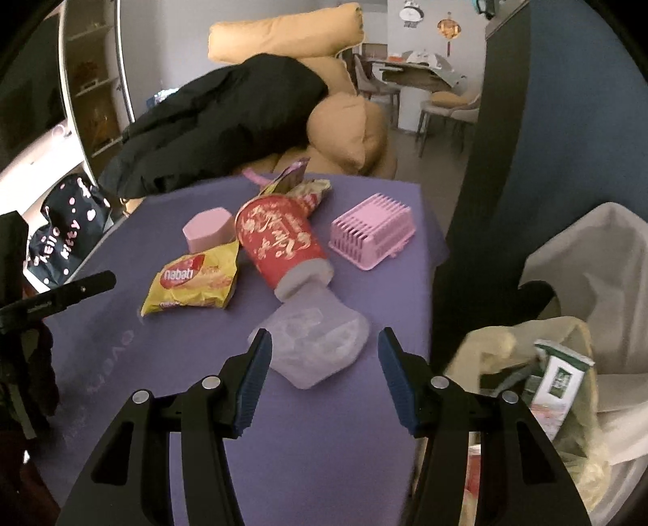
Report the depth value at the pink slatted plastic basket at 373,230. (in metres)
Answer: The distance between the camera and the pink slatted plastic basket at 373,230 comes out to 0.221 meters.
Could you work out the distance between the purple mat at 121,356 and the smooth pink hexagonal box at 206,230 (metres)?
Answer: The distance from the purple mat at 121,356 to the smooth pink hexagonal box at 206,230 is 0.165 meters.
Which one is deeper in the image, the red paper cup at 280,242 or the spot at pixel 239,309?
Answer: Depth comparison of the spot at pixel 239,309 and the red paper cup at 280,242: the farther is the spot at pixel 239,309.
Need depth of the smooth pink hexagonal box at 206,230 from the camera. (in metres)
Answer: The camera is separated from the smooth pink hexagonal box at 206,230 by 0.251 meters.
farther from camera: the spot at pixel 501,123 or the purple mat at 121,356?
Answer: Between the spot at pixel 501,123 and the purple mat at 121,356, the more distant from the lens is the spot at pixel 501,123.
